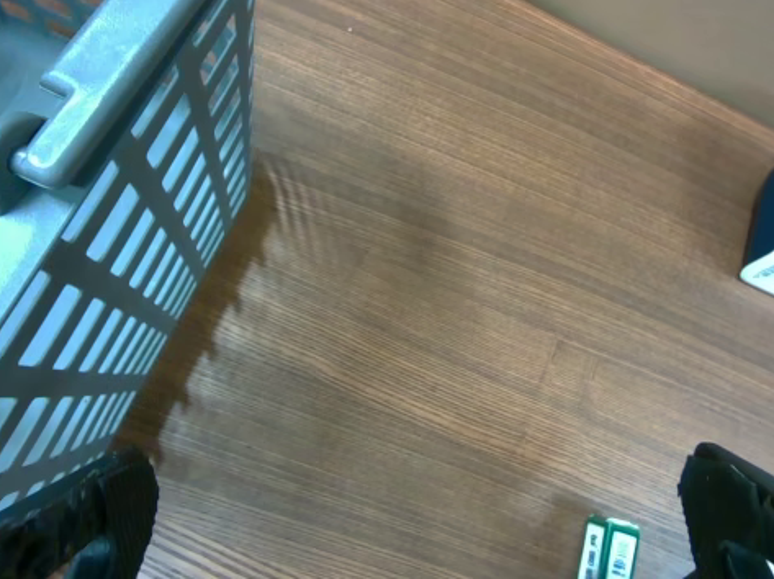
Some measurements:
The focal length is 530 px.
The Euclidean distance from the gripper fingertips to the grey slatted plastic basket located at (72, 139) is 9.4 cm.
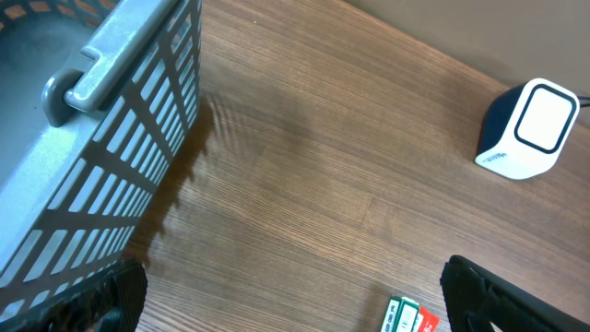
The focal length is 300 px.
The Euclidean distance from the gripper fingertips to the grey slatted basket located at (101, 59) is 10.1 cm.
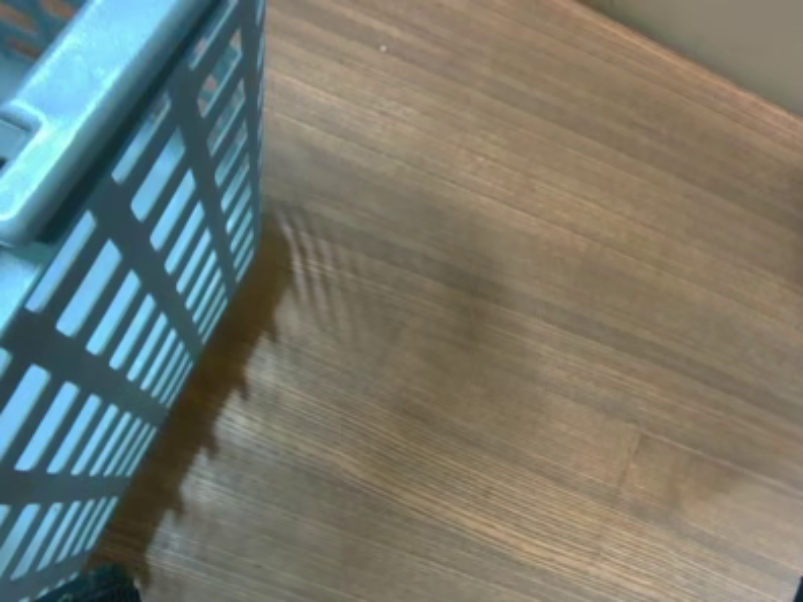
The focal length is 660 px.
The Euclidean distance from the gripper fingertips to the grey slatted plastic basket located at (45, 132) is 10.1 cm.
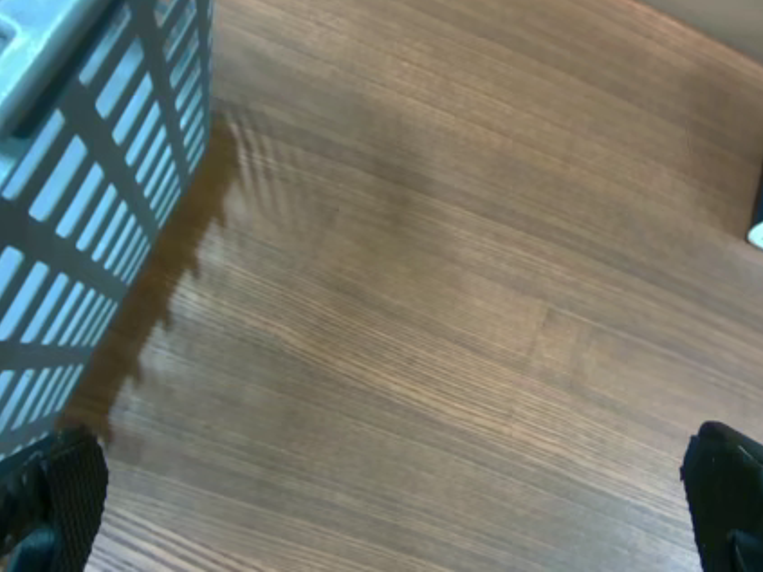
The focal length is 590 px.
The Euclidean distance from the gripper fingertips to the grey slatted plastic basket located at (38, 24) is 10.3 cm.
